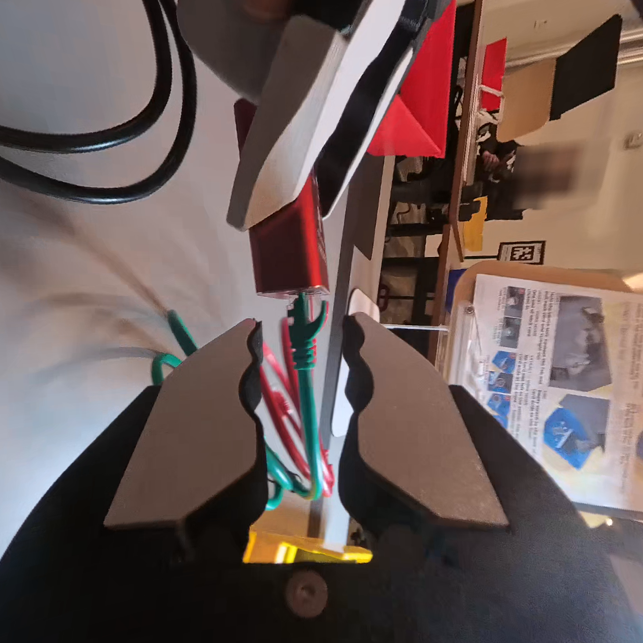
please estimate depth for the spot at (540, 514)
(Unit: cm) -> roughly 6.3 cm
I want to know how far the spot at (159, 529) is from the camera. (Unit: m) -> roughly 0.058 m
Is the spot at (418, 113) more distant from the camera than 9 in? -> yes
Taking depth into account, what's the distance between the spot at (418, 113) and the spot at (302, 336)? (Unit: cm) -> roughly 52.0 cm
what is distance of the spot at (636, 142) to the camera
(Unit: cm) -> roughly 404.1 cm
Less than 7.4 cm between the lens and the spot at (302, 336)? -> no
